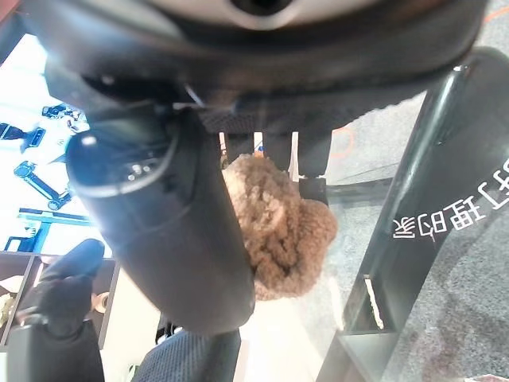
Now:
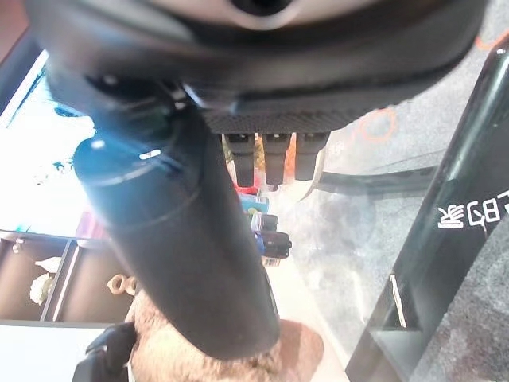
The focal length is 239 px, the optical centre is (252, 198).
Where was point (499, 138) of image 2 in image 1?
[443, 154]
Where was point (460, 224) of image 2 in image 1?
[412, 235]
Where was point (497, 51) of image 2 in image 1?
hidden
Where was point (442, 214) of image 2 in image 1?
[396, 225]
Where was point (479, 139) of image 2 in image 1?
[427, 155]
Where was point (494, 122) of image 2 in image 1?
[439, 140]
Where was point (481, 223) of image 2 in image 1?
[430, 233]
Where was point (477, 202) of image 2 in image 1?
[426, 214]
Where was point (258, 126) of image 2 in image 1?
on the gripper
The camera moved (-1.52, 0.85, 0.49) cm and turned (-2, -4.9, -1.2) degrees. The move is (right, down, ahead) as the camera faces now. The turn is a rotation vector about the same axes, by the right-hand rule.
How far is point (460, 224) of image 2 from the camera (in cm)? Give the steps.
Match in image 1: (412, 235)
Lens distortion: small
Without the rotation = (412, 235) rotated by (2, 4.9, 1.2) degrees = (442, 232)
Shift in x = 442 - 460 = -18 px
Pixels from centre = 442 - 252 = 190 px
Depth = (focal length × move right - pixels from centre × move ahead) / shift = (239 × (-1.52) - 190 × 0.49) / (-18) = (-363.28 - 93.1) / (-18) = -456.38 / (-18) = 25.4 cm
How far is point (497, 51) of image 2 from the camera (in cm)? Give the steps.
Match in image 1: hidden, so can't triangulate
Depth ≈ 24.1 cm
